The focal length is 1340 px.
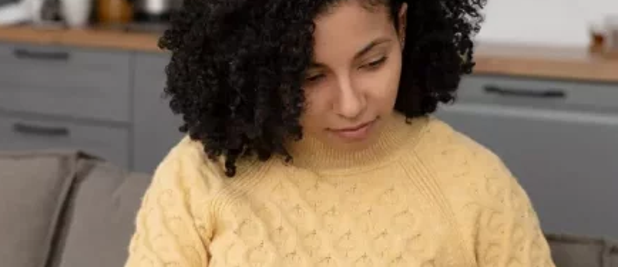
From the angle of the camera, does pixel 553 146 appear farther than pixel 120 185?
Yes

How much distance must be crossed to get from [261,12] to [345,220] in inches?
10.3

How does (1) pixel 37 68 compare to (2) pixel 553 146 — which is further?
(1) pixel 37 68

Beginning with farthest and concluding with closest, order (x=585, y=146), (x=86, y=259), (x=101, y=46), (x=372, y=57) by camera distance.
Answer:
(x=101, y=46) → (x=585, y=146) → (x=86, y=259) → (x=372, y=57)

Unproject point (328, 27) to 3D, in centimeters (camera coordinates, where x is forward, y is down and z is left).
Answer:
(145, -11, -2)

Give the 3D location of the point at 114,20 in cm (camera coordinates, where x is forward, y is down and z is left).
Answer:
(411, -35, 60)

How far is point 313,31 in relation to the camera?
144cm

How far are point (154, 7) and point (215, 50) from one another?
8.57ft

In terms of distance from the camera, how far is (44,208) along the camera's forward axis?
6.59 ft

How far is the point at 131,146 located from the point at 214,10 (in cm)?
230

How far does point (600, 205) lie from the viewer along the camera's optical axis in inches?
123

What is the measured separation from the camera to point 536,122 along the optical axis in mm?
3171

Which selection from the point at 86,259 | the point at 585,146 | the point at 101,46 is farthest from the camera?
the point at 101,46

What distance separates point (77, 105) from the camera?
380 centimetres

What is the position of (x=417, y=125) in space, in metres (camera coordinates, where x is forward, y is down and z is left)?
(1.62, -0.01, -0.13)

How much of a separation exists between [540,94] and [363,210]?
1.69 meters

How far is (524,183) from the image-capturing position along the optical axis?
322 centimetres

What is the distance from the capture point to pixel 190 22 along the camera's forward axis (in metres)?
1.53

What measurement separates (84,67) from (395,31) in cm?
236

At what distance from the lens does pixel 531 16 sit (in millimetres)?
3670

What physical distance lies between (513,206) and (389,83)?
0.74 feet

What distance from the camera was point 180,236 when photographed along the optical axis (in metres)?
1.51

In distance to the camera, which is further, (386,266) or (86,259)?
(86,259)
